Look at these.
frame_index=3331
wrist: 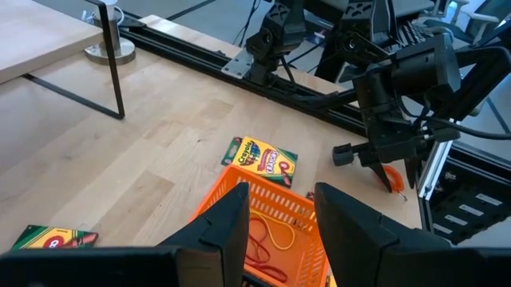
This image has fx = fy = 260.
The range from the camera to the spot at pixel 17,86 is 430 millimeters.
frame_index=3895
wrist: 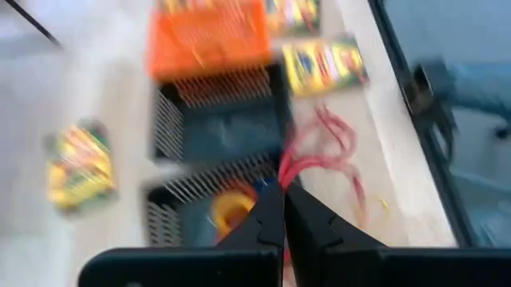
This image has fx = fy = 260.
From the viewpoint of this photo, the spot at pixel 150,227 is 247 millimeters away.
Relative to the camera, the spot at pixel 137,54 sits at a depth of 403 millimeters.
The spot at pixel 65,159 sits 333 millimeters from the camera.
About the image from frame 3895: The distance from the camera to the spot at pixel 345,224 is 69 millimeters.
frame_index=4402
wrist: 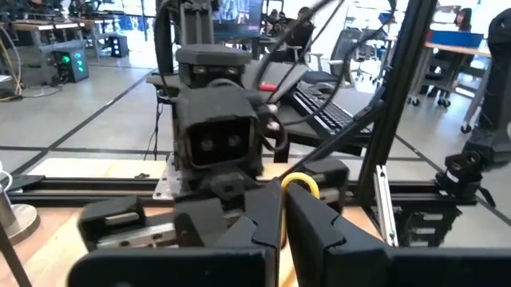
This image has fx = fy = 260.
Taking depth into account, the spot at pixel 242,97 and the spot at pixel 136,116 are 3280 millimeters apart.
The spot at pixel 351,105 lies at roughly 3162 millimeters from the camera.
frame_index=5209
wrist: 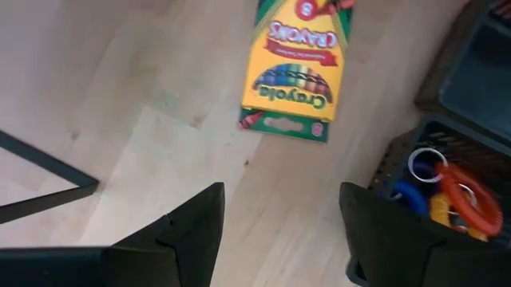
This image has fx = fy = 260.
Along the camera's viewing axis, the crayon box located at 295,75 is 191 millimeters out.
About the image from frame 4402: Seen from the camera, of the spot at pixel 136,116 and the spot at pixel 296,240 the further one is the spot at pixel 136,116.
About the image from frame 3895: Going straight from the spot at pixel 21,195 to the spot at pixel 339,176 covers 403 millimeters.
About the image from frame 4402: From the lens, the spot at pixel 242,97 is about 176 millimeters away.
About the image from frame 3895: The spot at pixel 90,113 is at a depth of 369 millimeters.
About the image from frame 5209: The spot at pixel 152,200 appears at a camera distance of 203 millimeters.
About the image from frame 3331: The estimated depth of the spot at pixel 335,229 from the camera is 85 millimeters.
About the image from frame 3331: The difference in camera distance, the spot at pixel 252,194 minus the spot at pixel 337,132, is -186 millimeters.
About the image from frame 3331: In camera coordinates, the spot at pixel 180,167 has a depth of 386 millimeters.
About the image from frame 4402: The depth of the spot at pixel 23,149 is 2267 millimeters.
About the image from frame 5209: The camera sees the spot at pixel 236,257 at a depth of 206 millimeters.
